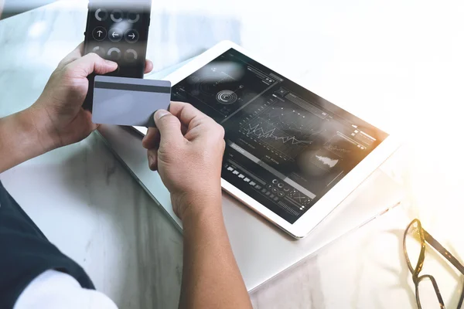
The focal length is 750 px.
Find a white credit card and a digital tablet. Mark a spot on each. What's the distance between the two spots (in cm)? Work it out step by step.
White credit card: pixel (128, 100), depth ≈ 84.2 cm
Digital tablet: pixel (279, 138), depth ≈ 91.8 cm
Gap across the image ≈ 18.0 cm
Depth gap = 91.8 - 84.2 = 7.6 cm
Straight-line distance = √(gap across the image² + depth gap²) = √(18.0² + 7.6²) = 19.5 cm
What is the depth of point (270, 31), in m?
1.110
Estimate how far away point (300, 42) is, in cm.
109.5
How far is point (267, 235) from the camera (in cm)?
84.6
